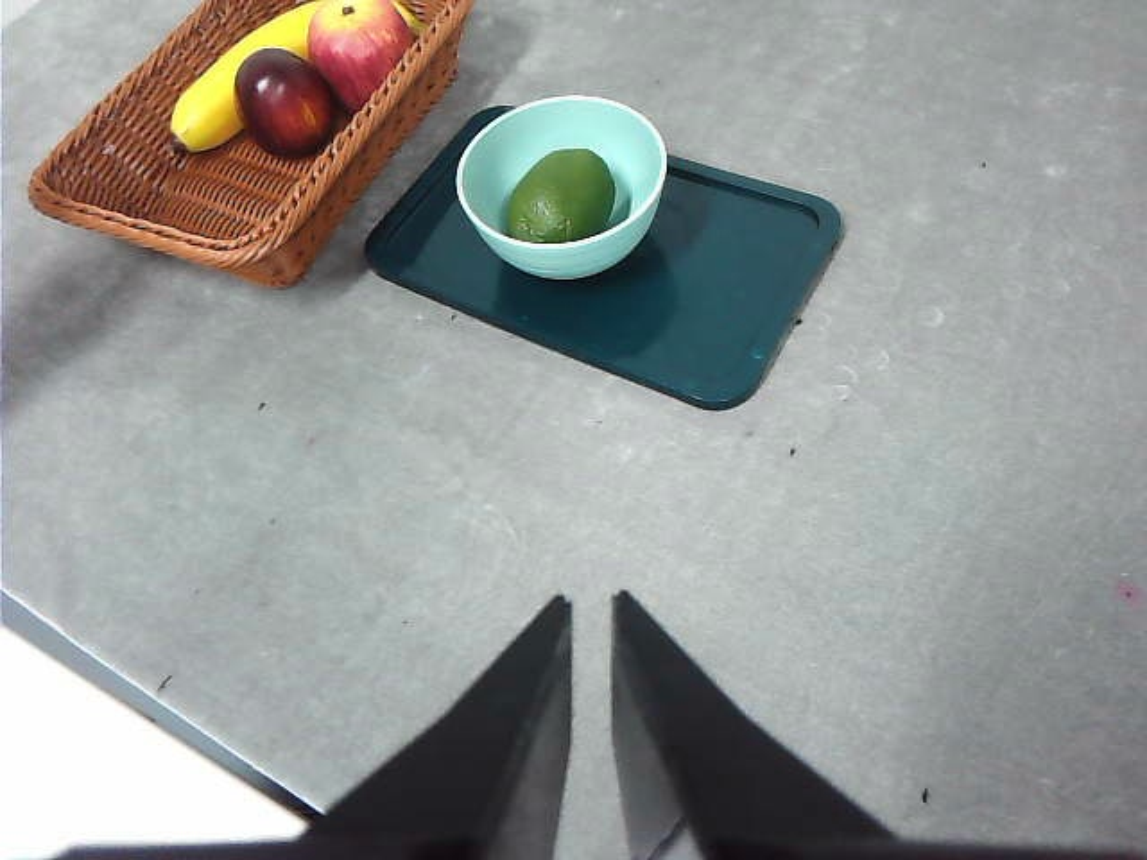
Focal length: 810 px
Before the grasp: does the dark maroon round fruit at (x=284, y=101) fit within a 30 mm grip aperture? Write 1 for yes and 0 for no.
0
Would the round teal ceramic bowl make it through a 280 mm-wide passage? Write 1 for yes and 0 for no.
1
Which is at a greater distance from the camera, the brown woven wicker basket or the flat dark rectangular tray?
the brown woven wicker basket
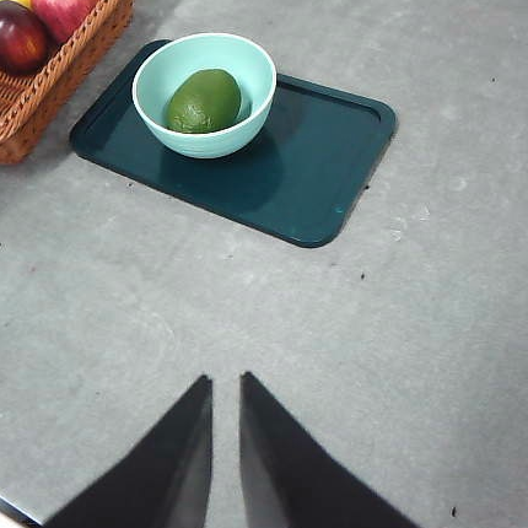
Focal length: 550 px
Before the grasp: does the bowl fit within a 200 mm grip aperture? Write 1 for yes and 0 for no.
1
